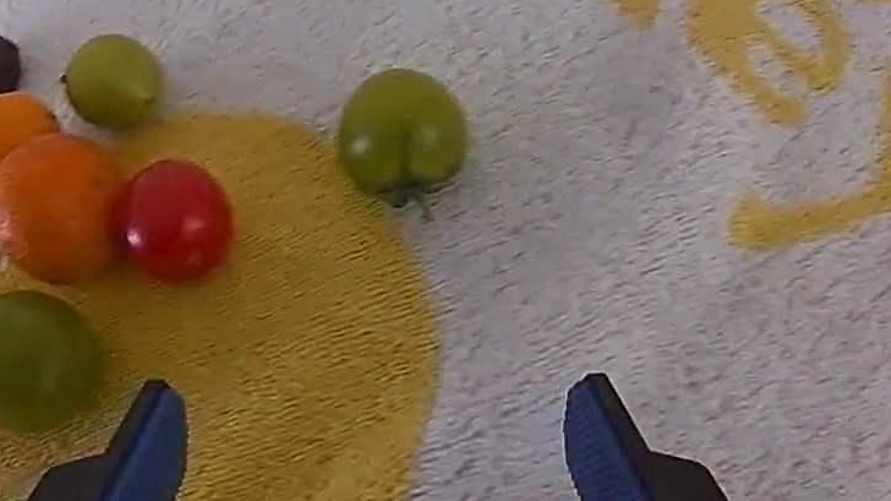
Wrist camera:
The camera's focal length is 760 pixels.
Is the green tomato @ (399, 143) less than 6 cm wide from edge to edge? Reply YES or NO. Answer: YES
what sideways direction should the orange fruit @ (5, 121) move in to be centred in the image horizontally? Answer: right
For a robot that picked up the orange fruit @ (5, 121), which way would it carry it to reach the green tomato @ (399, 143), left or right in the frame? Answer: right
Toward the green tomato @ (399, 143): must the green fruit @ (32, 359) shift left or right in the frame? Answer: right
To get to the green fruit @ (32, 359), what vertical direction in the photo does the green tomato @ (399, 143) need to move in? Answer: down
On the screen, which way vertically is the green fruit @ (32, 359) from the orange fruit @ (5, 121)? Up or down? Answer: down
